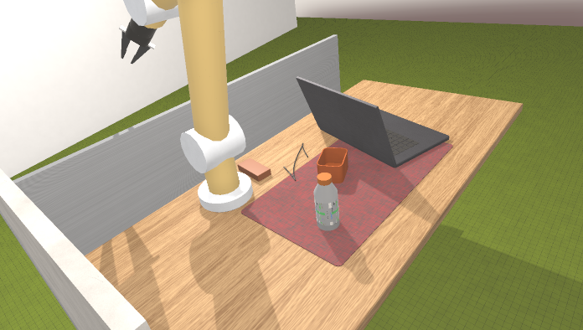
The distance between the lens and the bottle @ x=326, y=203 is 78.7 cm.
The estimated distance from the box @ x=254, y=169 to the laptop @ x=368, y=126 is 33.4 cm.
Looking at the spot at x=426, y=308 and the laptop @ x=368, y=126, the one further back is the spot at x=426, y=308.
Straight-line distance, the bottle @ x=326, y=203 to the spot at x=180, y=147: 54.8 cm.
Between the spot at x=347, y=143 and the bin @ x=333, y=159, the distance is 11.7 cm.
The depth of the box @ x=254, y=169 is 104.3 cm.
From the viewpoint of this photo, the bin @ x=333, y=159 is 104.5 cm away.
